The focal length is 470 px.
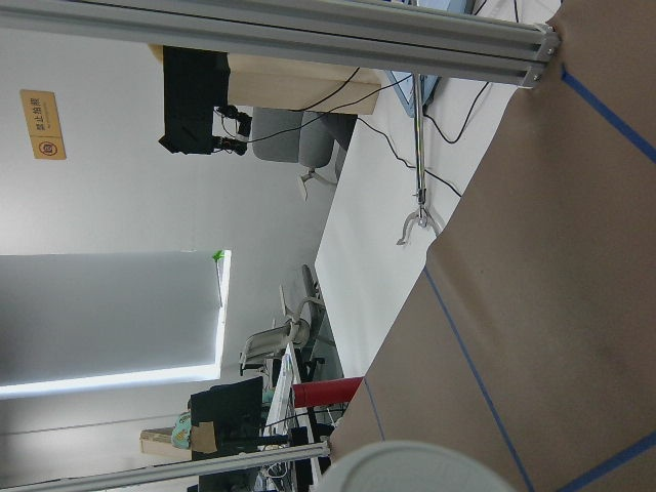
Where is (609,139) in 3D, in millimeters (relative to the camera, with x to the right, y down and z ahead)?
(288, -108, 487)

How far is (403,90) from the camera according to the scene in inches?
42.46

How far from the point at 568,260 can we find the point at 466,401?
0.998 ft

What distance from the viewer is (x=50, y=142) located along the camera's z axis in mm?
2552

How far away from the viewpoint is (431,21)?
48.6 centimetres

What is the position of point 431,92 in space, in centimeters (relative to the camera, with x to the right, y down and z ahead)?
(21.7, -32.4, 101.1)

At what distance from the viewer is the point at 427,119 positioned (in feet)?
3.383

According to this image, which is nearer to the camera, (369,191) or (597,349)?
(597,349)

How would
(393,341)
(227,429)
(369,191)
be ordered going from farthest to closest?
(227,429), (369,191), (393,341)

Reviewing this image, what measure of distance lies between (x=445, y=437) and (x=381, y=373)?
25.5 cm

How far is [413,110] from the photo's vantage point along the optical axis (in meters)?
1.041

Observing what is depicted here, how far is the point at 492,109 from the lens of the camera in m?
0.824

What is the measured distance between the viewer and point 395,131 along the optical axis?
1178 mm

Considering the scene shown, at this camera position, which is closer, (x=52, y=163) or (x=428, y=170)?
(x=428, y=170)

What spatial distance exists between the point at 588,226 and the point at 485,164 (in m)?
0.199

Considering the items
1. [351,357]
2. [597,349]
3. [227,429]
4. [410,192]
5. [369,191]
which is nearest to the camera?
[597,349]

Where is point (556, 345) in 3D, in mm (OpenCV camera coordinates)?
(269, 120, 562)

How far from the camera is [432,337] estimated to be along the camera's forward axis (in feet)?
2.721

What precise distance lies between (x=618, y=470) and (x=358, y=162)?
1.061 m

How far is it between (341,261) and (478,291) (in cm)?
87.5

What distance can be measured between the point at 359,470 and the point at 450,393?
2.256 ft

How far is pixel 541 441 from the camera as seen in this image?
1.924 ft

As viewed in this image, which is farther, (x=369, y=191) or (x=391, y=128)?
(x=369, y=191)
